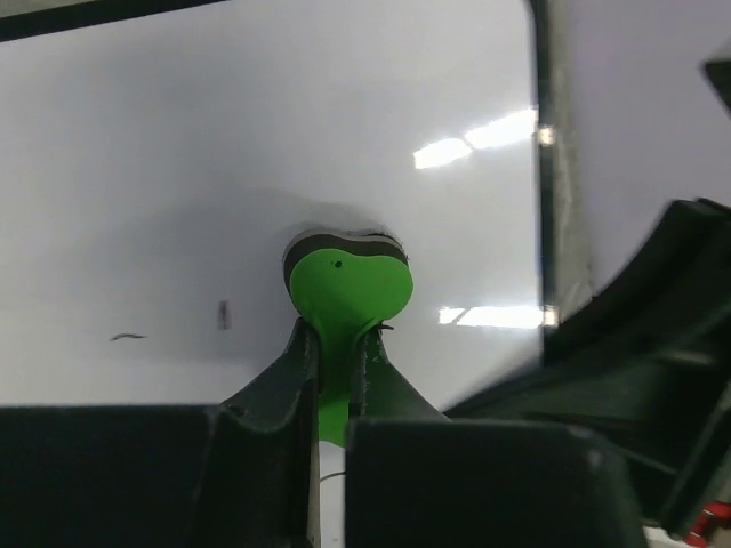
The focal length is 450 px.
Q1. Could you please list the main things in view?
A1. Green foam eraser, black gripper fingers, dark-framed whiteboard

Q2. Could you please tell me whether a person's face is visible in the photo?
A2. No, there is no face visible in the photo.

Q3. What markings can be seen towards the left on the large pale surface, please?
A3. Two short dark strokes

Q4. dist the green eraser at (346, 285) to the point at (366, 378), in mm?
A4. Approximately 35 mm.

